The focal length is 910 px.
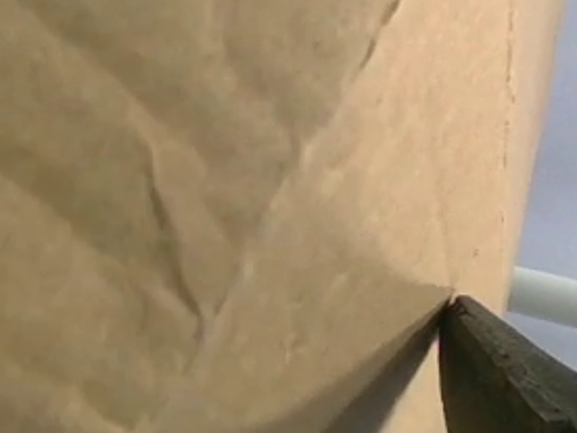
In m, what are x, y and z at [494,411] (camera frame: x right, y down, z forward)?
(0.025, 0.024, 0.111)

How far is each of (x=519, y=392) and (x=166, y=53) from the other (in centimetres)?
5.4

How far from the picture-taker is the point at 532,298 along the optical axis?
48.1 centimetres

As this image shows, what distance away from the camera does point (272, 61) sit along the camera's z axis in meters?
0.082

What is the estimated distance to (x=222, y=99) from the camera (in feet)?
0.263

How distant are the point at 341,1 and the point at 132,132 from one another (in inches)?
0.95

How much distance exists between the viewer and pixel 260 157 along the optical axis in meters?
0.084

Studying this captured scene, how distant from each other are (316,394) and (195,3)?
2.26 inches

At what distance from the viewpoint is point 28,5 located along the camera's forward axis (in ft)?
0.222

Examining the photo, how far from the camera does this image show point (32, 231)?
0.071 m

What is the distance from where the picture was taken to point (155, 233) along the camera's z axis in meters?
0.079

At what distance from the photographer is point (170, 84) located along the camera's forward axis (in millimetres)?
77

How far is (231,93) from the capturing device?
80 mm

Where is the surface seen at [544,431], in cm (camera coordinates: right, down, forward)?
(2.5, 2.1, 9.0)

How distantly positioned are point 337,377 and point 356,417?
0.058 feet

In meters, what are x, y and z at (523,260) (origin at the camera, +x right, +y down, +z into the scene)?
(0.209, 0.039, 0.803)
